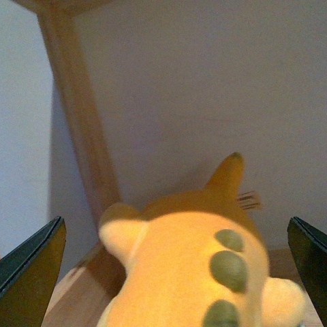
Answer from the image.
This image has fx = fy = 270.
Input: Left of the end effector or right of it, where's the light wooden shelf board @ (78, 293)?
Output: Left
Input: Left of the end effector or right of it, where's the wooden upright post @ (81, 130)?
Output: Left
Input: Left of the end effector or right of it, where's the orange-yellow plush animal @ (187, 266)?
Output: Right
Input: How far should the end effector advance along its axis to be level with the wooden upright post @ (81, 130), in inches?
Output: 9.7 in
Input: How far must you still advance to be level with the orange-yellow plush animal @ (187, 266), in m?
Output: 0.026 m
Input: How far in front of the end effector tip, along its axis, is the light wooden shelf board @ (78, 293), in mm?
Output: 84 mm
